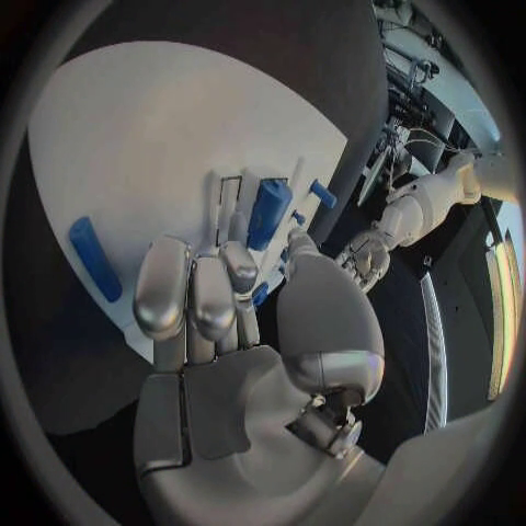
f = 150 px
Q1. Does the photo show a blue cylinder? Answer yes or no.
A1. Yes

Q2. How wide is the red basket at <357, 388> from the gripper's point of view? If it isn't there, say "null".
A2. null

